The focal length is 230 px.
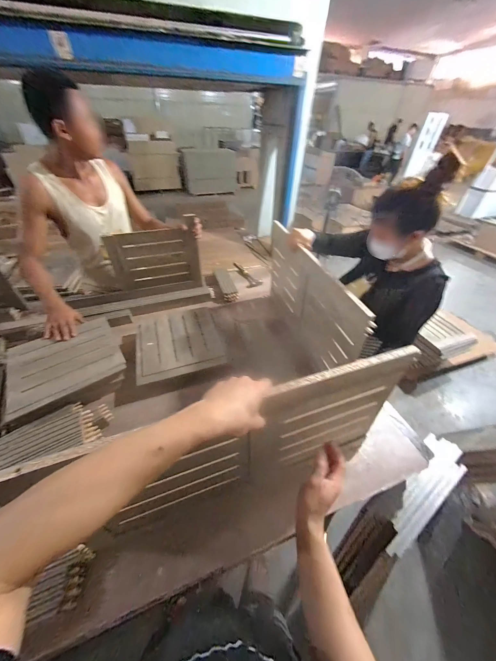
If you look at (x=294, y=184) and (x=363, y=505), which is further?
(x=294, y=184)

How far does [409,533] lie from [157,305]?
131.0 centimetres

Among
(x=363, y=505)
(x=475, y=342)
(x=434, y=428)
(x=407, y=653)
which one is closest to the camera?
(x=363, y=505)

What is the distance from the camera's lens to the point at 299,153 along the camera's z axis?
2.090 metres

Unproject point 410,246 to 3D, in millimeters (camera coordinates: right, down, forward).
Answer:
(547, -281, 787)

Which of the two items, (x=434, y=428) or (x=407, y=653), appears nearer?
(x=407, y=653)

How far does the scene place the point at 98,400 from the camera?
2.539 ft

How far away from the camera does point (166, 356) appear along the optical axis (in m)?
0.879

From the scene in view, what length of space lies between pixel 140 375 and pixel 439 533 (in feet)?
5.685

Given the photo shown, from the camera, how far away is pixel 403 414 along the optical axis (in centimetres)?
179.2

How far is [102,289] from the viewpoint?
1182mm

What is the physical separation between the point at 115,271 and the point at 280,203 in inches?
77.20

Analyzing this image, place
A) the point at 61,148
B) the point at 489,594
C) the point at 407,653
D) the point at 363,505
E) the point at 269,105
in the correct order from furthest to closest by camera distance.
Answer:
the point at 269,105 > the point at 489,594 > the point at 407,653 > the point at 61,148 > the point at 363,505

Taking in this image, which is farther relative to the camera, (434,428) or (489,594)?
(434,428)

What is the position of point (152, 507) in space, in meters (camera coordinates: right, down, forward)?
(-0.201, 0.373, 0.492)

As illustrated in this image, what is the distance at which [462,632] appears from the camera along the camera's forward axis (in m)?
1.019

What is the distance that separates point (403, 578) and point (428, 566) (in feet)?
0.715

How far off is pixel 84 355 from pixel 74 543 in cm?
70.8

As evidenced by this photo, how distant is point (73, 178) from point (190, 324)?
75.9 cm

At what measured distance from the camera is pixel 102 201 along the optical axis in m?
1.067

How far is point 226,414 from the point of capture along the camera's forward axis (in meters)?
0.305

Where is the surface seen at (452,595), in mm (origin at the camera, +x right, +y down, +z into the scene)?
(949, 1235, 1098)

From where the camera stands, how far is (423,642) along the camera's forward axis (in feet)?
3.180
